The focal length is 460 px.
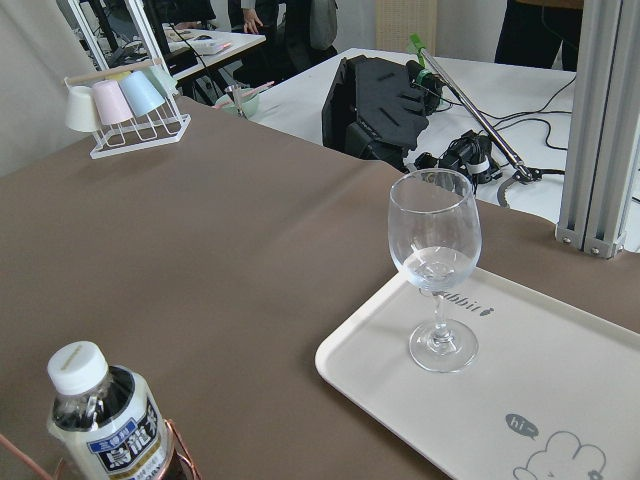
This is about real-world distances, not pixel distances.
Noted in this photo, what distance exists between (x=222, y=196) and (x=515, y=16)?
1.164 m

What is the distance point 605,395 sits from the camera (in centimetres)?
40.7

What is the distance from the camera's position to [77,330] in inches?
24.97

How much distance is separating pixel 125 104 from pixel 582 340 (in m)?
0.987

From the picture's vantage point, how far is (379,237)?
649 mm

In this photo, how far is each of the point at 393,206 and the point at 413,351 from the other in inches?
7.50

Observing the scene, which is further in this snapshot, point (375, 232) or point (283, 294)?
point (375, 232)

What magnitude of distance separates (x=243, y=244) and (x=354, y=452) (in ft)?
1.223

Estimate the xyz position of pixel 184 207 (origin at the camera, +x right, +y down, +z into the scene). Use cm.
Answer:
(-24.7, -5.6, 83.7)

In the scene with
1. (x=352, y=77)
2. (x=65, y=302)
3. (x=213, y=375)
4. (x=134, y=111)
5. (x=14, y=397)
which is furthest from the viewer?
(x=134, y=111)

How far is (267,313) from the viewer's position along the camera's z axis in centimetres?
58.0

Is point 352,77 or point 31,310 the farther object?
point 352,77

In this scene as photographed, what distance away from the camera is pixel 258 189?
827mm

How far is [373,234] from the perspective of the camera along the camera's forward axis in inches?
25.90

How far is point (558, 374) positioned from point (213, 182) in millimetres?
666

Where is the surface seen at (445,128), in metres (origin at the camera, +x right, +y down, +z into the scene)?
(0.287, -0.254, 1.067)

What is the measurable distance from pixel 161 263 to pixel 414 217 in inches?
19.16

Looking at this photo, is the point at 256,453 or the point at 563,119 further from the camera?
the point at 563,119

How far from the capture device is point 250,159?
928mm

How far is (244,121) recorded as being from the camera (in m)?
1.092

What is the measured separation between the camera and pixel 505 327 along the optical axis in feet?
1.593

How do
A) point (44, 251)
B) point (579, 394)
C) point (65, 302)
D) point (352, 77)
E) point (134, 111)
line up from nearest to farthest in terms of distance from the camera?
1. point (579, 394)
2. point (65, 302)
3. point (44, 251)
4. point (352, 77)
5. point (134, 111)

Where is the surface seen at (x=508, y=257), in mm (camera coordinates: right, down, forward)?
(228, 23, 562)
